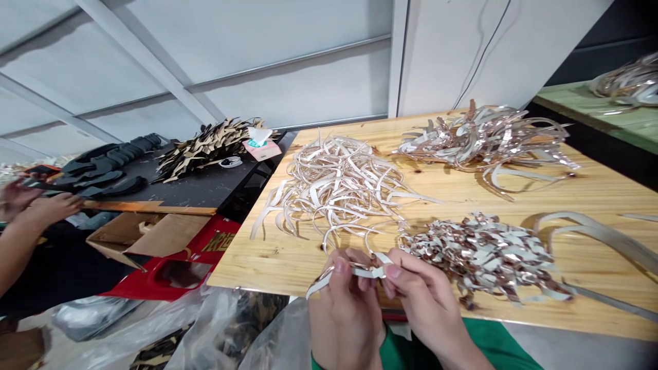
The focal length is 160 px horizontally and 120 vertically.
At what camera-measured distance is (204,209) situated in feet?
1.445

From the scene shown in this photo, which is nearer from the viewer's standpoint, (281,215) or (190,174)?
(281,215)

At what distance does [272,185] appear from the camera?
512mm

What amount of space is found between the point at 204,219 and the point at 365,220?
56.4 cm

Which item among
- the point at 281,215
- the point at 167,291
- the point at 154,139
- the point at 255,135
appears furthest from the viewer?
the point at 154,139

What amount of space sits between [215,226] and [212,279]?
433 millimetres

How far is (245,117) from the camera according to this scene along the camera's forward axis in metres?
0.735

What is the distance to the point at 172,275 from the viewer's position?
44.22 inches

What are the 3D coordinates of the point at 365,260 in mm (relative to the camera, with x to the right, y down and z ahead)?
(41, 119, 193)

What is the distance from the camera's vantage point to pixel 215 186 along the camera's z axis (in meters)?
0.517

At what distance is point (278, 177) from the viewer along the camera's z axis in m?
0.534

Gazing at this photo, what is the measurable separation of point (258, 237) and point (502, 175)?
22.47 inches

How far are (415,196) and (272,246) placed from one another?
33.8cm

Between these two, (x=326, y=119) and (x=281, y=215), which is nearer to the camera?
(x=281, y=215)

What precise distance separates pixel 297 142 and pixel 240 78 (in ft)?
1.400

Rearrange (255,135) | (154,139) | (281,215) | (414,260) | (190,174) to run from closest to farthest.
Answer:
(414,260), (281,215), (255,135), (190,174), (154,139)

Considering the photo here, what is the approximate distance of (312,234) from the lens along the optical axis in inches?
13.28

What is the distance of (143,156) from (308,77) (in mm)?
1043

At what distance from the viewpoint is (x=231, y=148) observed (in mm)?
660

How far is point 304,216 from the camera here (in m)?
0.383

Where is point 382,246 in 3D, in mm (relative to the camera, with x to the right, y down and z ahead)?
(94, 147, 294)

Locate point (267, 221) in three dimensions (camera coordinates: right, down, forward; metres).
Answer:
(-0.153, 0.116, 0.390)
